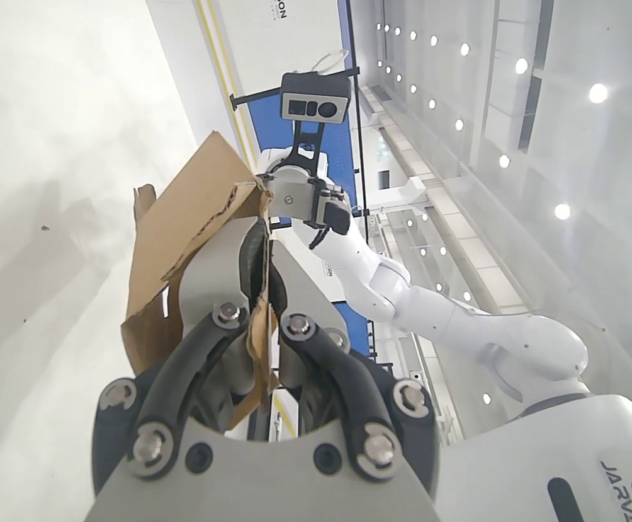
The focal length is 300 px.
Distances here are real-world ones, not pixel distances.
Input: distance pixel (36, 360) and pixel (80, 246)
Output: 10.3 cm
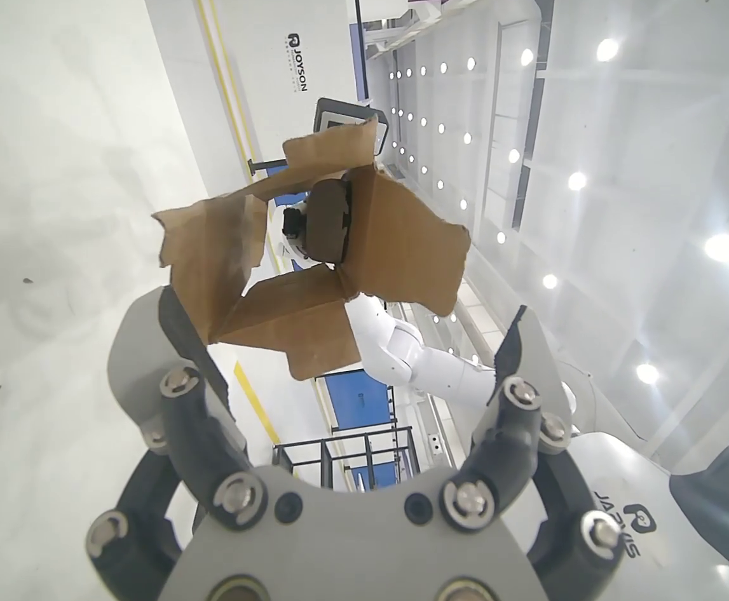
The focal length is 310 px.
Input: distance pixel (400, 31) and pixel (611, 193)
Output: 514.9 cm
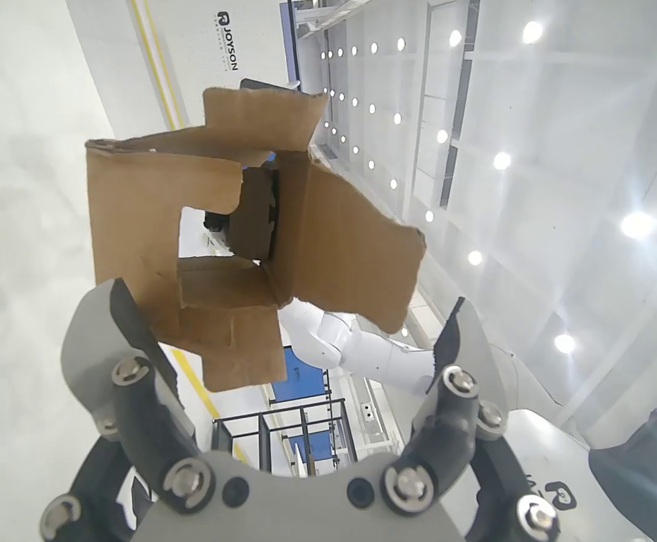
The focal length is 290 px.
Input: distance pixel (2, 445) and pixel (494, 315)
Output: 568.7 cm
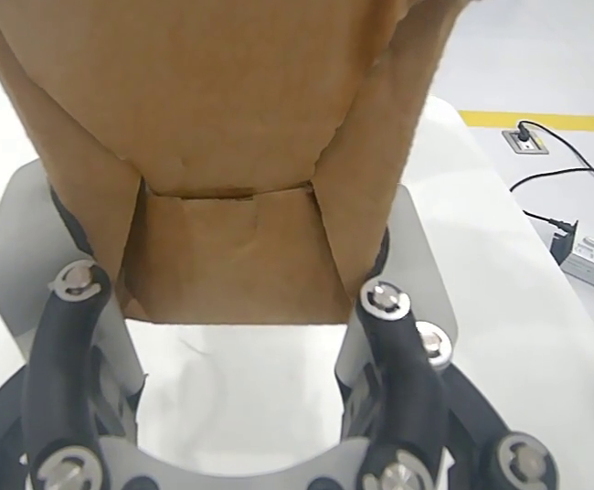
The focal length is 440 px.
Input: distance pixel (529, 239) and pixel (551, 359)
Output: 12.0 cm
